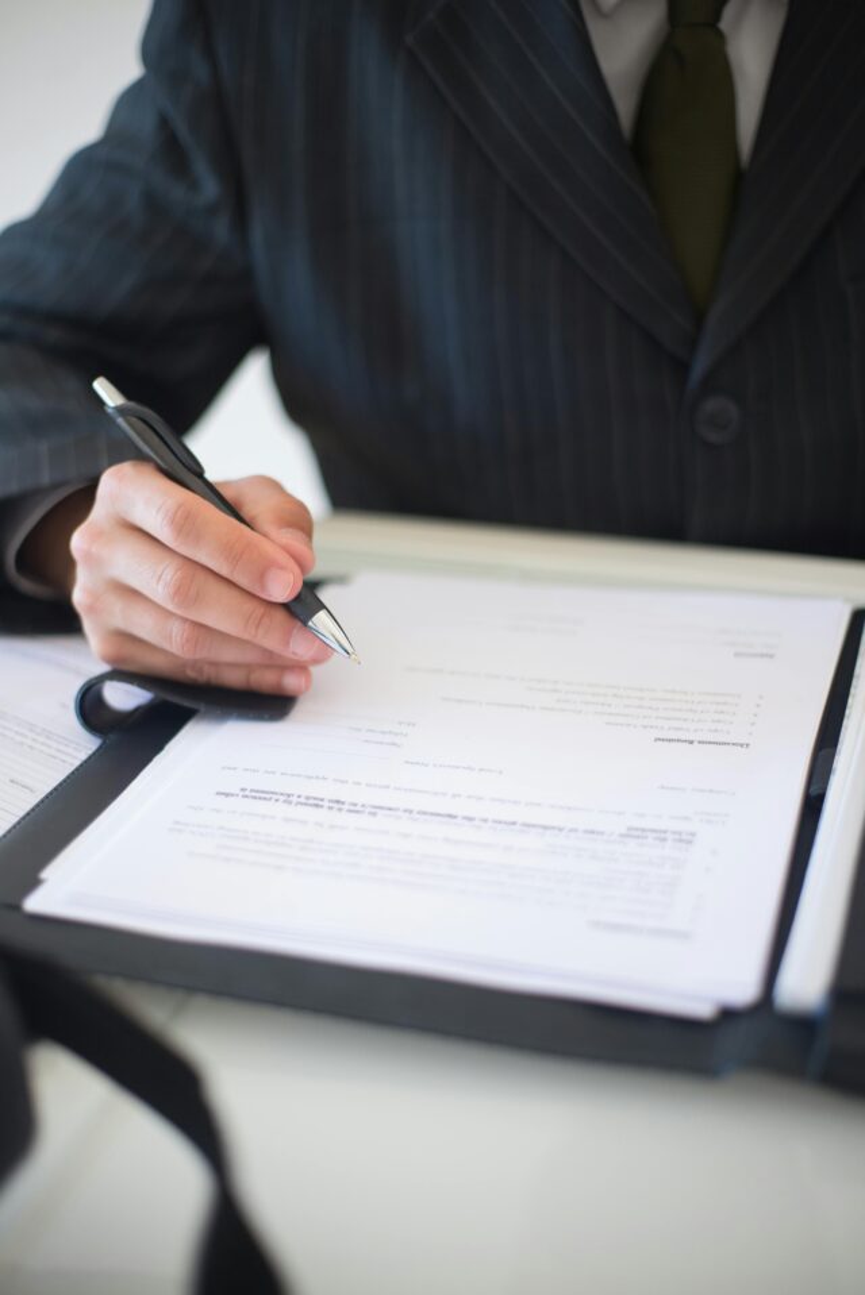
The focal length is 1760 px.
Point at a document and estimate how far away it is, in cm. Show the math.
Pixel: (493, 797)
Opposite edges: (27, 905), (811, 750)
Size in the image = √((811 - 27)² + (905 - 750)²) = 799 px
Physical size ≈ 25.0 cm
Distance from the camera = focal length · physical size / size in the image = 1760 · 25.0 / 799 = 55.1 cm
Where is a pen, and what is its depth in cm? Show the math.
Pixel: (204, 489)
Opposite edges: (96, 378), (358, 662)
Size in the image = √((358 - 96)² + (662 - 378)²) = 386 px
Physical size ≈ 13.8 cm
Distance from the camera = focal length · physical size / size in the image = 1760 · 13.8 / 386 = 62.9 cm
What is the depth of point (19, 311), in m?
0.80
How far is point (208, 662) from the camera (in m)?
0.62
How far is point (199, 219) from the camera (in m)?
0.82
